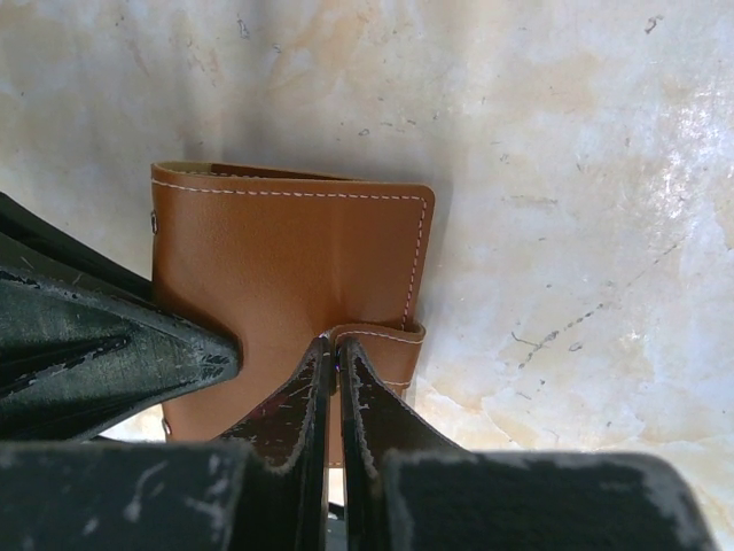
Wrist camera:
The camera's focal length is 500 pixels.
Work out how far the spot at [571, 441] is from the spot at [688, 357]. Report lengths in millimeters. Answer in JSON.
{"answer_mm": 45}
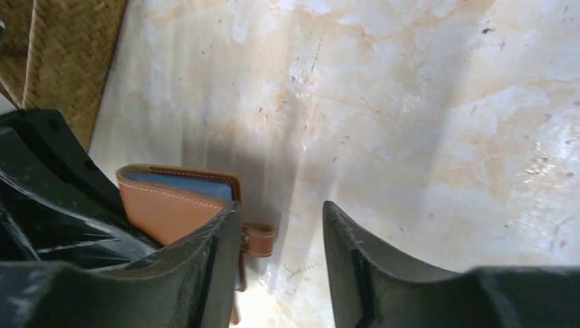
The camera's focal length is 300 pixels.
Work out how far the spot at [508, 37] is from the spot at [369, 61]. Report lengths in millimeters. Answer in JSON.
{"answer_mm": 60}
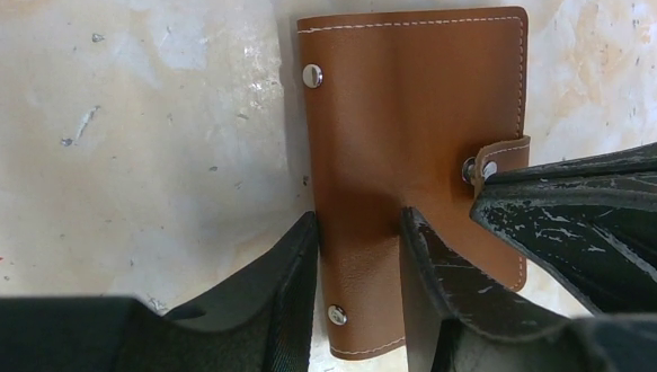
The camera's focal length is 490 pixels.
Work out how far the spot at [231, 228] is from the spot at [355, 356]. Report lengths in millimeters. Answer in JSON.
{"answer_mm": 61}
